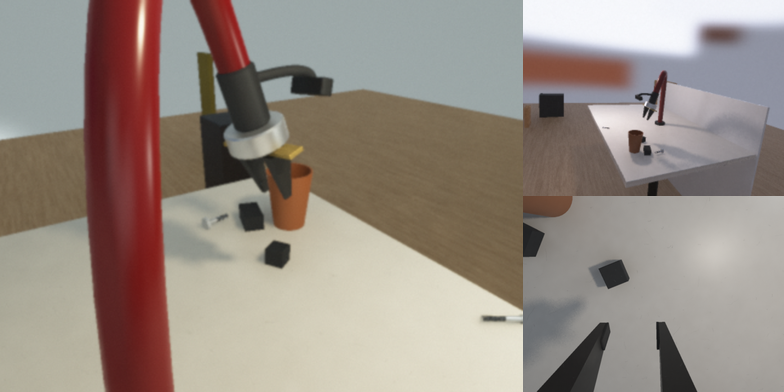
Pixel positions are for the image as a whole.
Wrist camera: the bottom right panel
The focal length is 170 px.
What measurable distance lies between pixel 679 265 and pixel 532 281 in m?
0.227

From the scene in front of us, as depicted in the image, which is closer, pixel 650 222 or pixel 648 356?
pixel 650 222

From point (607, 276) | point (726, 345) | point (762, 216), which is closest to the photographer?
point (607, 276)

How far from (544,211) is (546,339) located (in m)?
0.197

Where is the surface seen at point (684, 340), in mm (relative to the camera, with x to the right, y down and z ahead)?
(54, 82, 302)

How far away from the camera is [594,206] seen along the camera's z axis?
0.241 metres

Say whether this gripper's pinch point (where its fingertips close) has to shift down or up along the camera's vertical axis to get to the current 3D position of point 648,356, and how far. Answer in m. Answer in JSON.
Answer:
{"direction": "down", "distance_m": 0.085}

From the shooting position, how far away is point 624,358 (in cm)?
30.0

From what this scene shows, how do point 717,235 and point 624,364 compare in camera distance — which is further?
point 624,364

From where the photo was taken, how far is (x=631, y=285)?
0.272 m

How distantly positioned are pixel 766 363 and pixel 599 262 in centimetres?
36.1

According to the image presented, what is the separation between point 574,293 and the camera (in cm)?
26.7

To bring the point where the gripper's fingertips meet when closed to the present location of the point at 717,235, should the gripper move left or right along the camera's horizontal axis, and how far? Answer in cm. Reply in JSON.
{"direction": "right", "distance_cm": 11.7}

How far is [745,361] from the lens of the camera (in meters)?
0.323

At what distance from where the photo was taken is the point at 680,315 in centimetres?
29.0

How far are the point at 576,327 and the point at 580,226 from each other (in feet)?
0.522

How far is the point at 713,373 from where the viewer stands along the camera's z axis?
32.4cm

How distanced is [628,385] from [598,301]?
167 millimetres

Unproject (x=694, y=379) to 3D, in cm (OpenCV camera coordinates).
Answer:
(7.7, 16.2, 32.3)

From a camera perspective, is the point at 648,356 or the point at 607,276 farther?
the point at 648,356

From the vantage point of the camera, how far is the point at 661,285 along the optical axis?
0.276 meters

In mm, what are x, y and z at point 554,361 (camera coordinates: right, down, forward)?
(-170, 116, 290)

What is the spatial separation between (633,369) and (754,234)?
305 millimetres

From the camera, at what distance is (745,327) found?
1.006 ft

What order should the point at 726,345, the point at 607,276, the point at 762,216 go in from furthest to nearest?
the point at 726,345 → the point at 762,216 → the point at 607,276

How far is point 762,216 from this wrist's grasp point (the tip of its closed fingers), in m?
0.269

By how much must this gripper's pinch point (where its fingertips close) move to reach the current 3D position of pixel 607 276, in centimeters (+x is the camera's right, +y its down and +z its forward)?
(-4.7, -5.0, 9.7)
